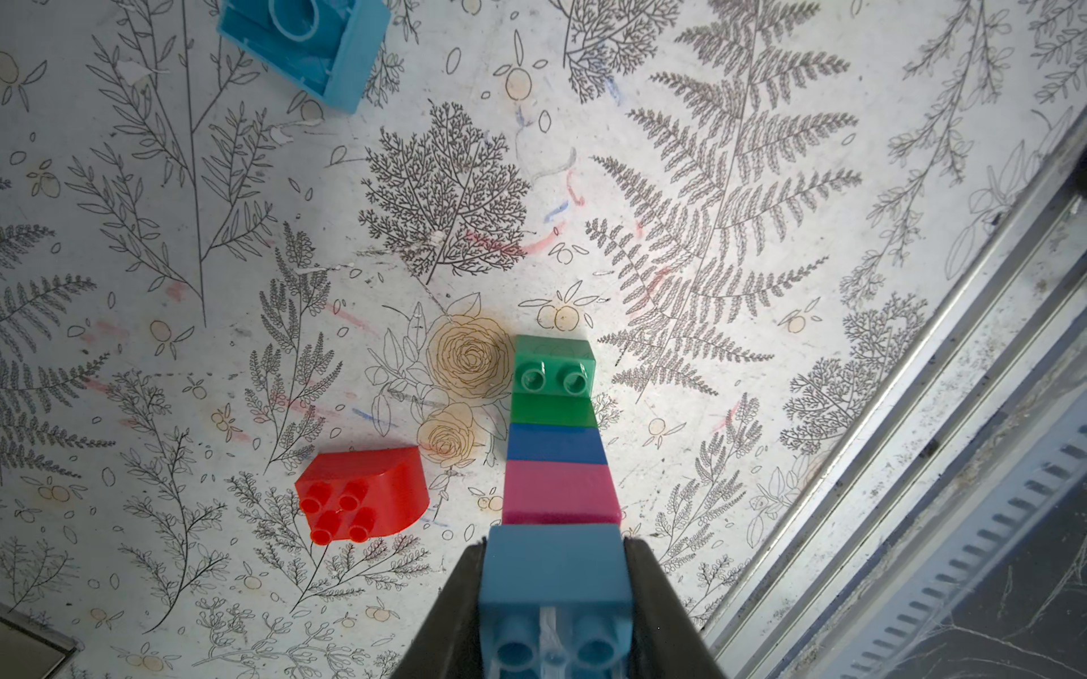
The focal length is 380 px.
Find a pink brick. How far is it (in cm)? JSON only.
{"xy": [552, 491], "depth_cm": 10.5}
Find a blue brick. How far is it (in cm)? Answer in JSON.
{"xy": [556, 597], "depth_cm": 7.6}
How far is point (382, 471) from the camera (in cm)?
16.5
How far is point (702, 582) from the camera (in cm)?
21.8
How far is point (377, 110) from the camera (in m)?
0.13
